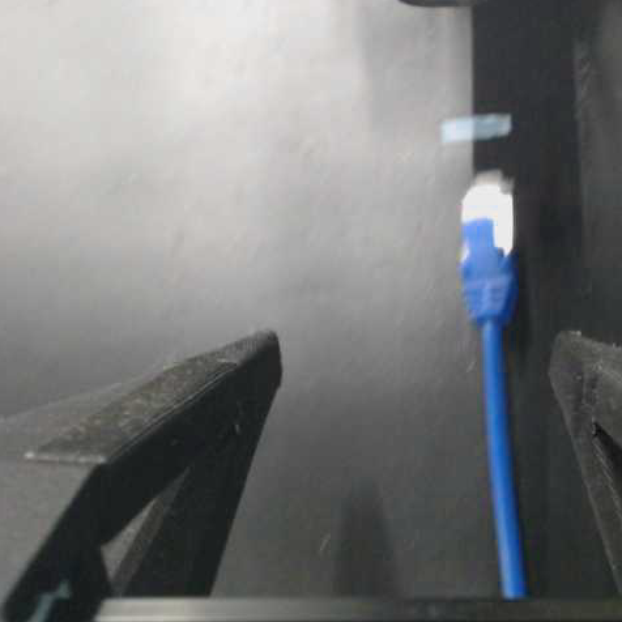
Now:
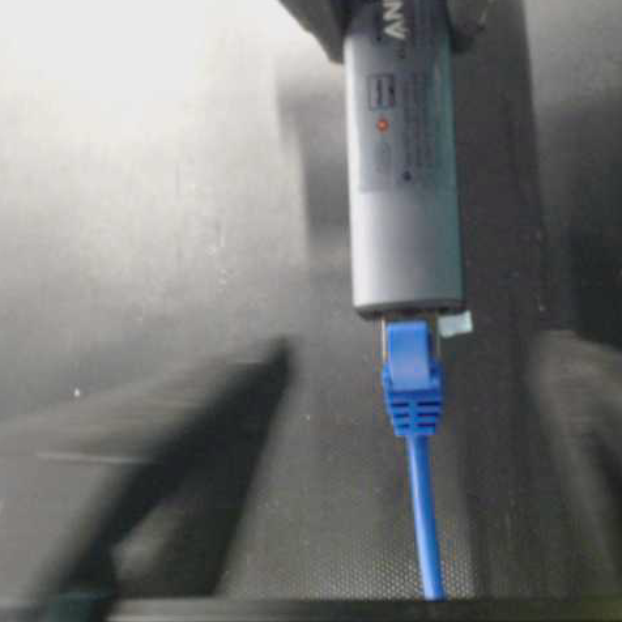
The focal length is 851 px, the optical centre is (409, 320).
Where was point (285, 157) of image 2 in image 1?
out of view
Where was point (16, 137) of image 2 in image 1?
out of view
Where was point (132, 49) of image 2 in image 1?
out of view
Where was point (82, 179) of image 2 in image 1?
out of view
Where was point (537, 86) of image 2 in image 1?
out of view
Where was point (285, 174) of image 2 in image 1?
out of view
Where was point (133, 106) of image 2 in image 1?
out of view
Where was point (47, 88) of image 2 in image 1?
out of view
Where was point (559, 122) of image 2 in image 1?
out of view
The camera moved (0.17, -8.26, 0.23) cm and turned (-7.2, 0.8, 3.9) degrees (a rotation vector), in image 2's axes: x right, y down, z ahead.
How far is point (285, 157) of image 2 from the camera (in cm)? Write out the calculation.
Same point in image 1: out of view, so can't triangulate
Estimated depth ≈ 21.9 cm
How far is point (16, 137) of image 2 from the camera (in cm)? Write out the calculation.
Same point in image 1: out of view, so can't triangulate
Estimated depth ≈ 23.1 cm
